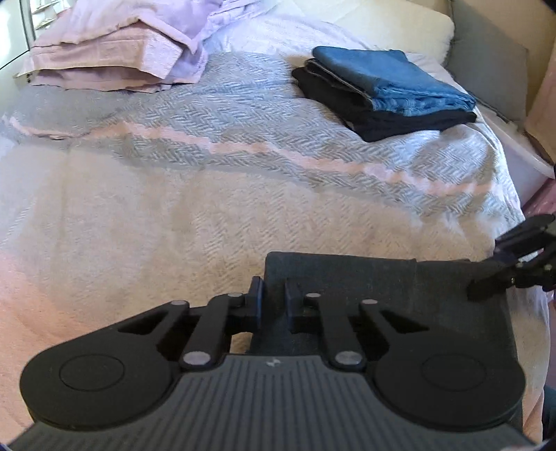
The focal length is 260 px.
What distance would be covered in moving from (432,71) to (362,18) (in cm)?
26.6

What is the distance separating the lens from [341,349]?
0.212ft

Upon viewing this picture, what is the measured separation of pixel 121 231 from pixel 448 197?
40.1 cm

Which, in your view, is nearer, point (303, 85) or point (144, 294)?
point (144, 294)

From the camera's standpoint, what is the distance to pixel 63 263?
0.22 meters

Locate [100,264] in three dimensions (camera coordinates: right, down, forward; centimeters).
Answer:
(-19.0, 4.3, 22.8)

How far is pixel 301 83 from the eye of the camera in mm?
422

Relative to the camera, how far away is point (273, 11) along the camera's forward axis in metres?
0.57

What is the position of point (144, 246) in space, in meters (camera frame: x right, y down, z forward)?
(-0.140, 0.022, 0.245)

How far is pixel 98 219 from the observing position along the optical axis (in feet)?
0.84

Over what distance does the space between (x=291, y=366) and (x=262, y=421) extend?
0.02 metres

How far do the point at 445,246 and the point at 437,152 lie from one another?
17.0cm

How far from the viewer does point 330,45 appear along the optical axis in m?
0.52

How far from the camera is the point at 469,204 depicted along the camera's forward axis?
0.889 feet

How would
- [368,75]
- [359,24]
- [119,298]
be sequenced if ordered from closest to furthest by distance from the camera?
1. [119,298]
2. [368,75]
3. [359,24]

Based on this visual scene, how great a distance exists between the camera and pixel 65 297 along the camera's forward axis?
0.20 metres

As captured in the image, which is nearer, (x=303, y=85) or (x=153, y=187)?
(x=153, y=187)
